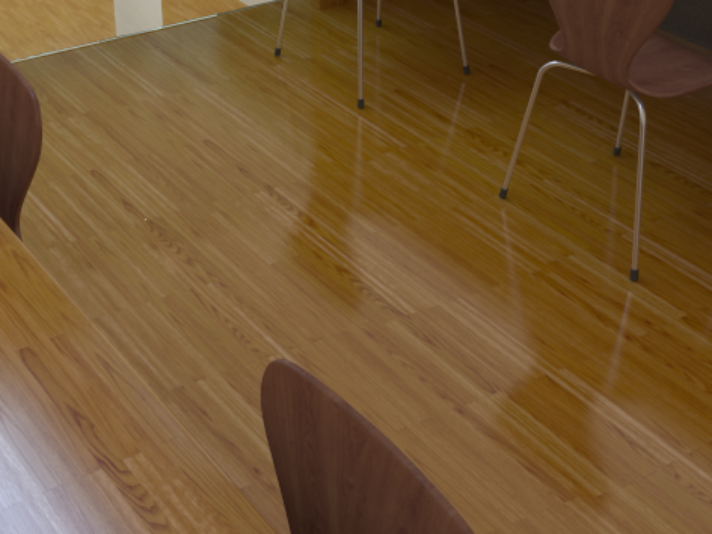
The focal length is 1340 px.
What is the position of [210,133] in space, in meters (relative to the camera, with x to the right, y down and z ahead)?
(-0.38, -0.34, 3.43)

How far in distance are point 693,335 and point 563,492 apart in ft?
1.80

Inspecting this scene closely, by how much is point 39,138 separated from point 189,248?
925mm

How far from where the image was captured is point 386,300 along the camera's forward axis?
9.26 ft

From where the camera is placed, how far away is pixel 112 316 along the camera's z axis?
9.05 feet

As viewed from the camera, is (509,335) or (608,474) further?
(509,335)

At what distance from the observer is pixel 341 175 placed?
3256mm

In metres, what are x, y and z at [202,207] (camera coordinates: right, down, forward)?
(-0.36, -0.14, 3.12)

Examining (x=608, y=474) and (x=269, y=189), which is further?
(x=269, y=189)

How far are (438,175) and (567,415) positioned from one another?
35.2 inches

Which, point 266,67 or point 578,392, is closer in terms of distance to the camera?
point 578,392

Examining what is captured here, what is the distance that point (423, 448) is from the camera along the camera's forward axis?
2.45 meters

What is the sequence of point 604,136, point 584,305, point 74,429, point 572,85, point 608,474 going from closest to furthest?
point 74,429 < point 608,474 < point 584,305 < point 604,136 < point 572,85

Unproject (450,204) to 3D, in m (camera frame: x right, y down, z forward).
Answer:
(0.22, -0.15, 3.15)

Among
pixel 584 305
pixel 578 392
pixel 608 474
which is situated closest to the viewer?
pixel 608 474

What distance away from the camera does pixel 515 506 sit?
7.67 feet

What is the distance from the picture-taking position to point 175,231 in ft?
9.96

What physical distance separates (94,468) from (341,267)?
147 centimetres

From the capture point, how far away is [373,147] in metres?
3.38

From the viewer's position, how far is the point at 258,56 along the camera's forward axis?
383 centimetres

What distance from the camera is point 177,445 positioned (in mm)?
1530

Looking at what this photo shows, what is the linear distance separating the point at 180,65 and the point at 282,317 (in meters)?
1.26

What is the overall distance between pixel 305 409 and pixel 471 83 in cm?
230
